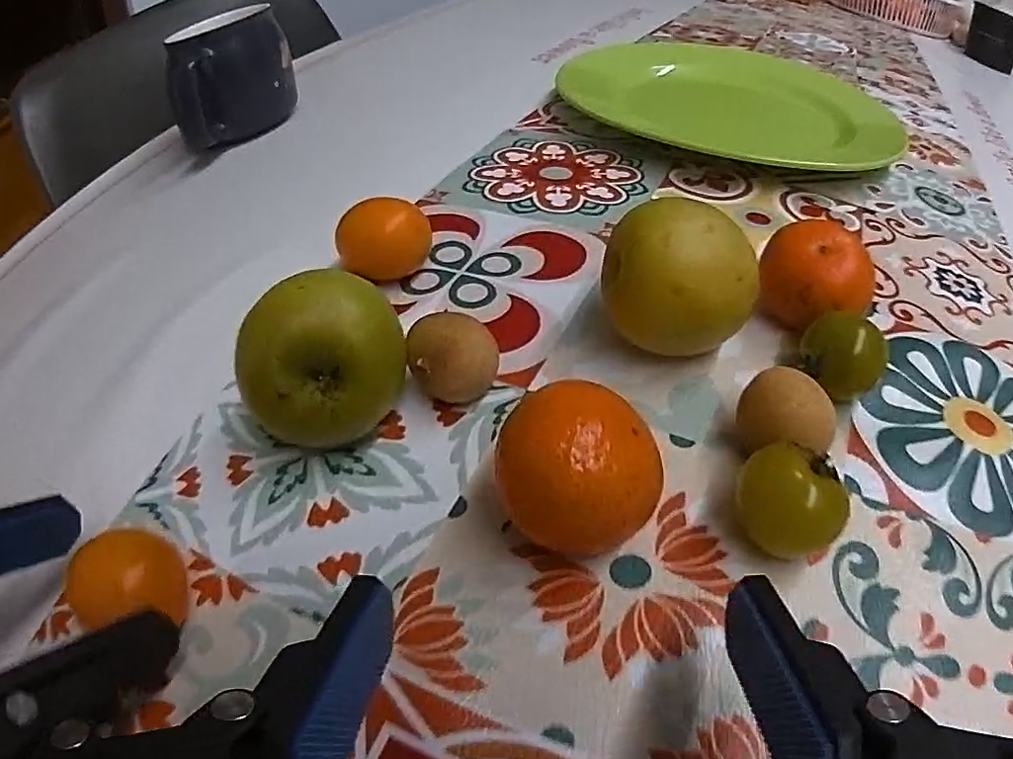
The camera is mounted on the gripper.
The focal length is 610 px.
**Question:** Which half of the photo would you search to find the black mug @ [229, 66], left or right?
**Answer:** left

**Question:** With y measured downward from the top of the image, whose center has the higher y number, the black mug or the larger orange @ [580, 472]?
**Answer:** the larger orange

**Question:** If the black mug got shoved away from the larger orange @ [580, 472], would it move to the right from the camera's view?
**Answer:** no

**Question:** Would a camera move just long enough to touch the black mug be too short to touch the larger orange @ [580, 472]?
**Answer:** no

